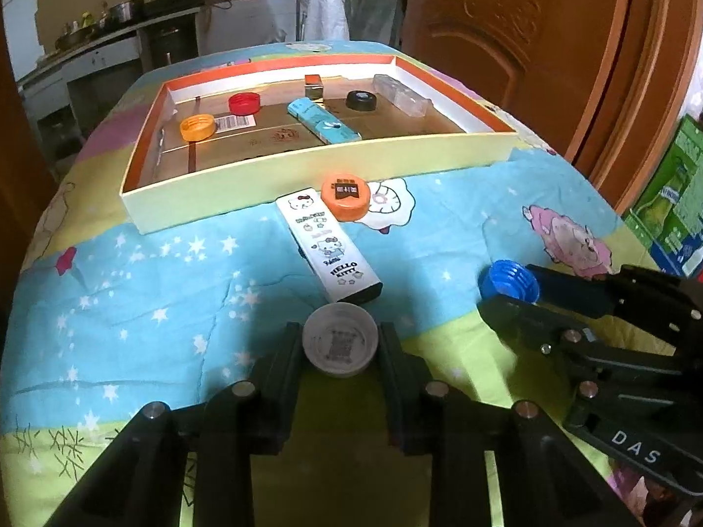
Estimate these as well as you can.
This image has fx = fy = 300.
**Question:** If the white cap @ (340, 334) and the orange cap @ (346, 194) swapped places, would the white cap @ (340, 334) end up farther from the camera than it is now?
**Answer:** yes

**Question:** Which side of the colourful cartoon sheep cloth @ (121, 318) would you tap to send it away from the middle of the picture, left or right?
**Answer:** right

